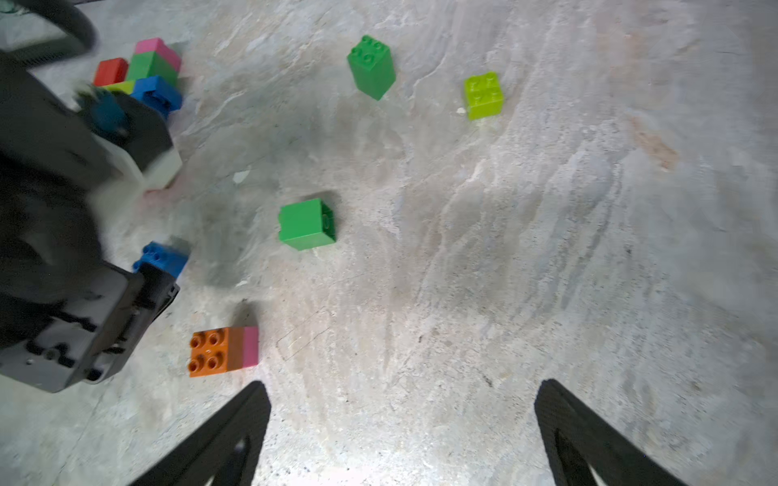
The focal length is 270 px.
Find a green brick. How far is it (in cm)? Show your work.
Position in the image: (368, 58)
Endpoints: (351, 51), (393, 82)
Apparent size = √((393 − 351)² + (82 − 51)²) = 52 px
Real size ≈ 5.2 cm
Distance = focal length × real size ÷ apparent size = 270 × 5.2 ÷ 52 = 27.0 cm
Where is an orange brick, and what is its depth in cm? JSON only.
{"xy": [217, 345], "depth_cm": 21.4}
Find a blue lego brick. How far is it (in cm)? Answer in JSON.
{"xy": [152, 85], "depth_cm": 31.8}
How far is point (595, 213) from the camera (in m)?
0.239
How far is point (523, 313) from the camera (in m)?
0.226
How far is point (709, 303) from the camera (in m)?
0.209
